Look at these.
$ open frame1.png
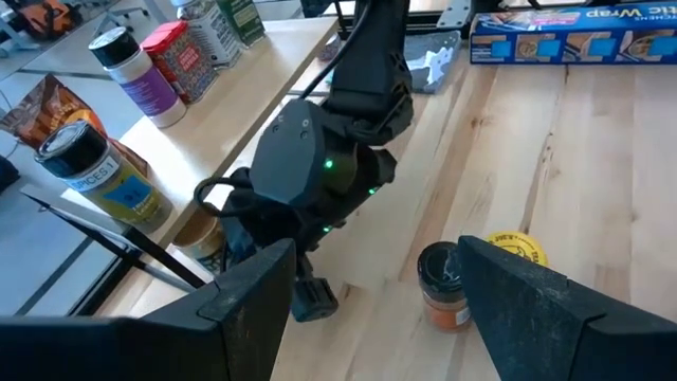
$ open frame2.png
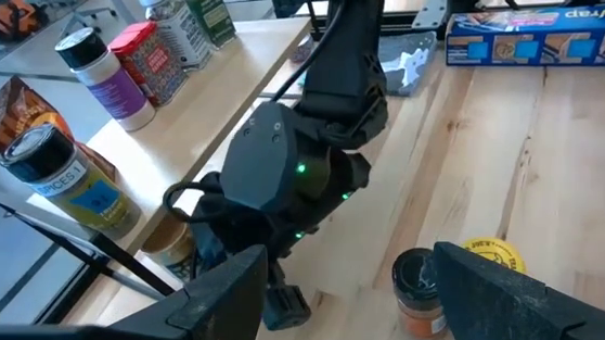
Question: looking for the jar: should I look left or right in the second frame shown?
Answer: right

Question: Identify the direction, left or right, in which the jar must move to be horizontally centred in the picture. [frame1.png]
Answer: left

